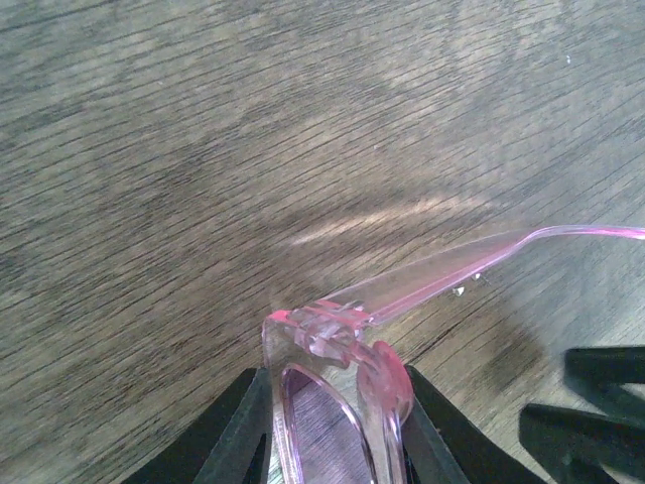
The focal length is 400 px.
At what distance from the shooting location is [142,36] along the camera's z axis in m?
0.080

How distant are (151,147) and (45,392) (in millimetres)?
54

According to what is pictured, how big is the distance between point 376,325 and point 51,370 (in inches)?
3.00

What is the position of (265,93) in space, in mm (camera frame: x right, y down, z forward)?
(-14, -35, 92)

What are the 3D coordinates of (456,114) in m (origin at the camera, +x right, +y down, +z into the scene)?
(0.038, -0.039, 0.116)

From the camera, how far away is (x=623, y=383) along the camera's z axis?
12.8 centimetres

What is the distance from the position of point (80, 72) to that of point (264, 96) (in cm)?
3.7

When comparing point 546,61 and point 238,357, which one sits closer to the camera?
point 238,357

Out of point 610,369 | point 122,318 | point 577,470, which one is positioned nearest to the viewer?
point 122,318

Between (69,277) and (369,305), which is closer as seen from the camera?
(69,277)

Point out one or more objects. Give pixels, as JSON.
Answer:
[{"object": "sunglasses", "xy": [329, 348]}]

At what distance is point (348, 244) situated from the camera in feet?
0.344

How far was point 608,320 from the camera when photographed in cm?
15.9

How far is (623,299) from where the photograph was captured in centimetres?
16.2

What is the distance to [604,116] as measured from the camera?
5.74 inches

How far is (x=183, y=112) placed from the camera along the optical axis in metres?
0.085

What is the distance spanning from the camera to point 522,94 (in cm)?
12.7

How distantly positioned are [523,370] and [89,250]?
140 mm
